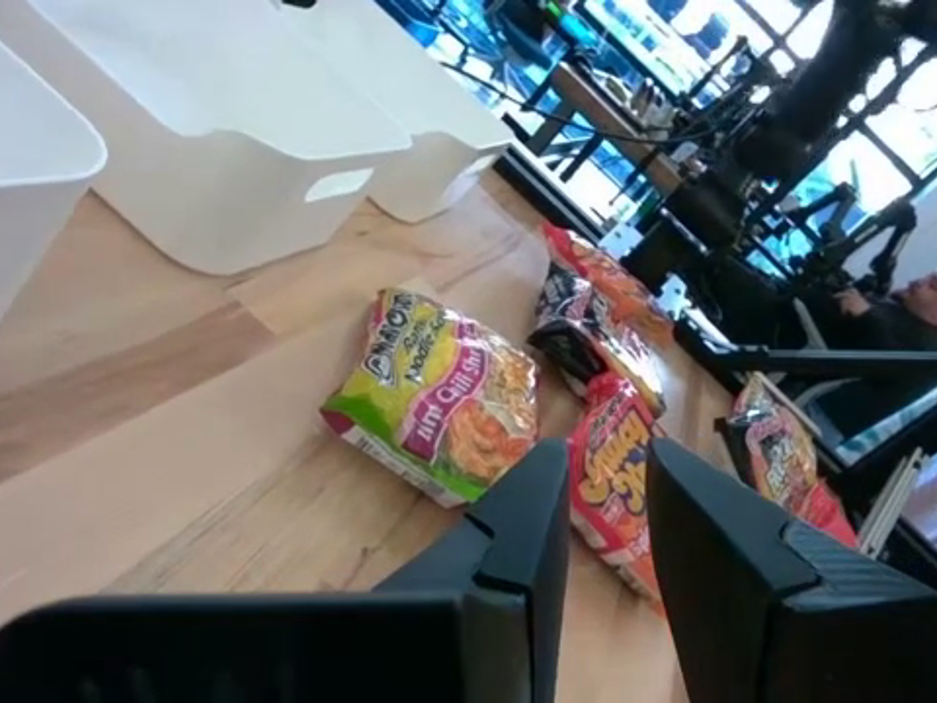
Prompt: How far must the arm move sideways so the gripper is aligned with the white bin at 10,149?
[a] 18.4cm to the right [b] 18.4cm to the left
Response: [b] 18.4cm to the left

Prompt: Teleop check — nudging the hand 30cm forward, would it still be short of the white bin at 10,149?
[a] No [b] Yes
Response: [a] No

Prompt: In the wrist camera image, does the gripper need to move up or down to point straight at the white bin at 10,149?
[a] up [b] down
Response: [a] up

